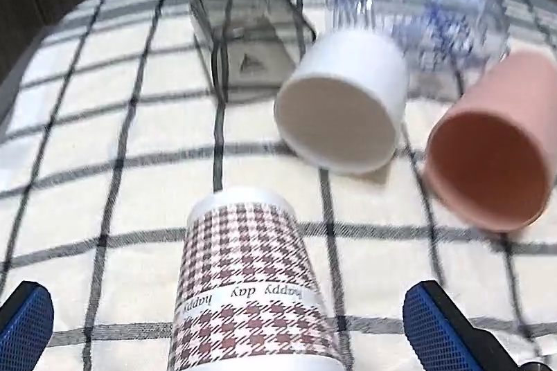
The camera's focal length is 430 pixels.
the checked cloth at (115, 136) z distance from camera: 10.5 inches
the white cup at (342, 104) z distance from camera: 8.0 inches
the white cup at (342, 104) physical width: 2.4 inches
